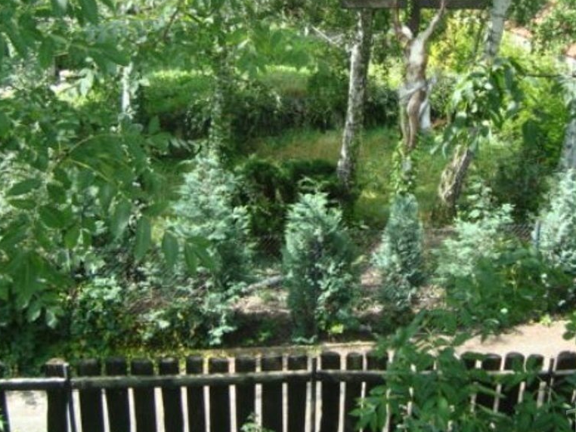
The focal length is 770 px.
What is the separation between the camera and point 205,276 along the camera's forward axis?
6.25 meters

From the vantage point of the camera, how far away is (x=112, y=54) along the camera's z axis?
6.00 feet

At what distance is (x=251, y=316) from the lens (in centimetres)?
639

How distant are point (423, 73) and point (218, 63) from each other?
3.90 metres

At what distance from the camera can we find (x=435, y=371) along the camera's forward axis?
2130mm

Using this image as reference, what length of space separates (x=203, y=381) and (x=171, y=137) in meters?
2.20

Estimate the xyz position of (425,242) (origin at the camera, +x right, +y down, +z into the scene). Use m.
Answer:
(1.34, 0.26, 7.44)

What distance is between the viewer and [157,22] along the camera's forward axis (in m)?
3.34

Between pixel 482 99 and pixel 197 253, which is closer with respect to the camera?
pixel 197 253

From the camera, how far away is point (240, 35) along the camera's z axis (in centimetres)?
298

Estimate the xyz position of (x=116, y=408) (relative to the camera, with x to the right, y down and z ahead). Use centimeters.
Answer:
(-97, 109, 449)

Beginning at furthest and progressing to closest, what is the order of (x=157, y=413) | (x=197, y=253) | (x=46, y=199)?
(x=157, y=413)
(x=46, y=199)
(x=197, y=253)

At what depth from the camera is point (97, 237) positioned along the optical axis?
6352 mm

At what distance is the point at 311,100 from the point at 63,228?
396 inches

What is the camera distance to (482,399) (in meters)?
4.44

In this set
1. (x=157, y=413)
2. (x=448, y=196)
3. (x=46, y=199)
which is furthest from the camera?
(x=448, y=196)

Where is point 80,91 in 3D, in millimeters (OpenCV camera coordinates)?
(-800, -485, 3003)

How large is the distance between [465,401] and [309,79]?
9.49m

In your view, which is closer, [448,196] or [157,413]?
[157,413]

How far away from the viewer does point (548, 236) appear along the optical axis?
6632mm

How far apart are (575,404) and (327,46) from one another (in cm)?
818

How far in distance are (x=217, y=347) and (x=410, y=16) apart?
137 inches

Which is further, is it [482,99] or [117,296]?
[117,296]
